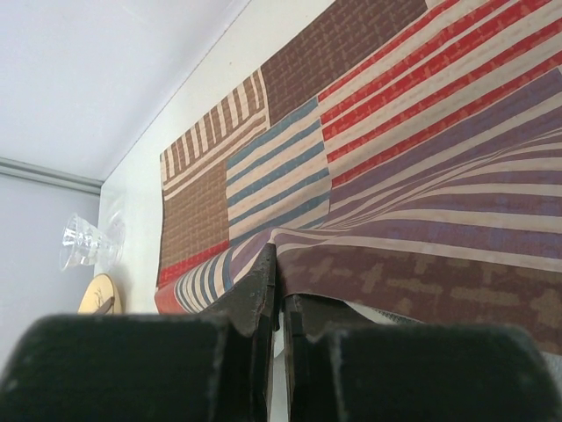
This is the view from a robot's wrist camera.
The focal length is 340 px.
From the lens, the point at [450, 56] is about 0.249 m away.
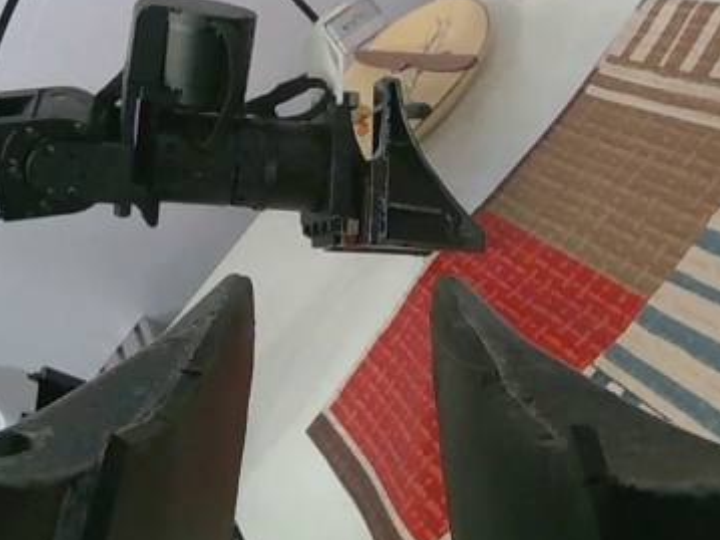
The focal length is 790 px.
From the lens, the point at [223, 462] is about 0.108 m away.
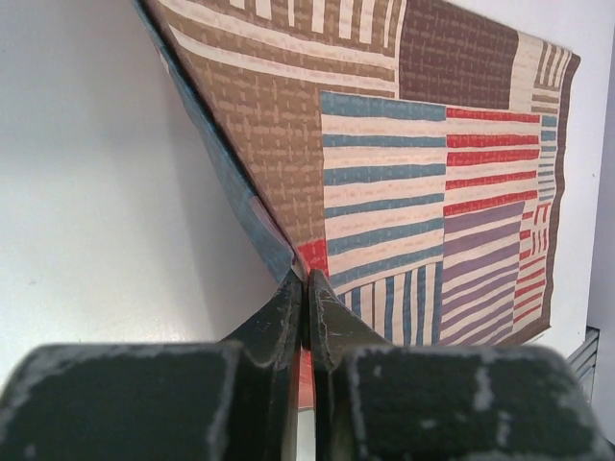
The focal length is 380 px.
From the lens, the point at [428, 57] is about 0.309 m away.
